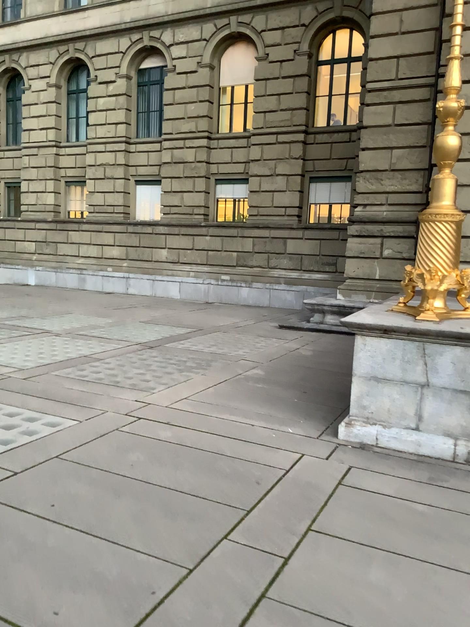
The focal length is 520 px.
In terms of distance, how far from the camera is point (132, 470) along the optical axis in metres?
3.90

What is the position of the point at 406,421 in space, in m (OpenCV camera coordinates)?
(1.55, 1.03, 4.69)

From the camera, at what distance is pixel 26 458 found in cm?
403

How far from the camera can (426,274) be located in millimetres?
4809

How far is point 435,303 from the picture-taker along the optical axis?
4719 millimetres

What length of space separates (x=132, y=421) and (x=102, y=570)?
7.46 ft

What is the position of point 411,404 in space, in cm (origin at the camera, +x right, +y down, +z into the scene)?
(159, 87, 465)

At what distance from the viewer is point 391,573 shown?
9.21 ft

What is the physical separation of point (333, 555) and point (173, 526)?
952mm

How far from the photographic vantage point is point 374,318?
4.77 metres

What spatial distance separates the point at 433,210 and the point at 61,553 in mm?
4093

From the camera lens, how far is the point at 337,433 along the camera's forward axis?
4855 millimetres

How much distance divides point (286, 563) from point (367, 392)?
7.48 ft

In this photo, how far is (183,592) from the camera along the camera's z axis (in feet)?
8.36

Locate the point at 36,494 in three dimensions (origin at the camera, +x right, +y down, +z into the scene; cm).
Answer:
(-131, 125, 346)

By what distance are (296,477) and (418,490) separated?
35.5 inches

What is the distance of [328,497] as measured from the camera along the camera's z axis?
144 inches
